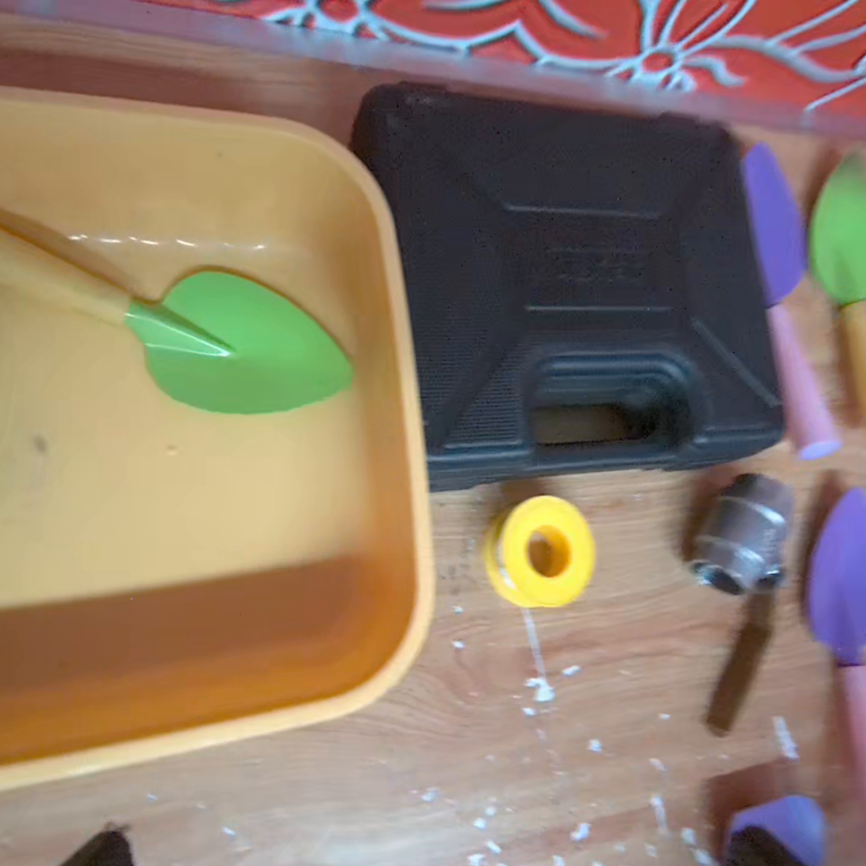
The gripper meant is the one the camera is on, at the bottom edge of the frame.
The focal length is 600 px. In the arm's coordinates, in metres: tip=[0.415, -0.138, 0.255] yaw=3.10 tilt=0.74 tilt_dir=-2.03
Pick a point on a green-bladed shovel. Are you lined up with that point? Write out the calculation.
Green-bladed shovel: at (245, 344)
Where the gripper would land if lowered vertically: (292, 734)
Gap right in the image ≈ -0.022 m
Gap up in the image ≈ 0.176 m
Image right, in the arm's axes = (cos(yaw), sin(yaw)) = (cos(3.10), sin(3.10)) = (-0.999, 0.042)
Image up, in the arm's axes = (-sin(yaw), cos(yaw)) = (-0.042, -0.999)
Move = gap right × image right + gap up × image up = -0.022 × (-0.999, 0.042) + 0.176 × (-0.042, -0.999) = (0.015, -0.177) m
New position = tip + move = (0.415, -0.138) + (0.015, -0.177) = (0.430, -0.315) m
Distance to move = √(0.015² + (-0.177)²) = 0.178 m
Lined up (within 0.02 m)? 0.178 ≥ 0.02, so no
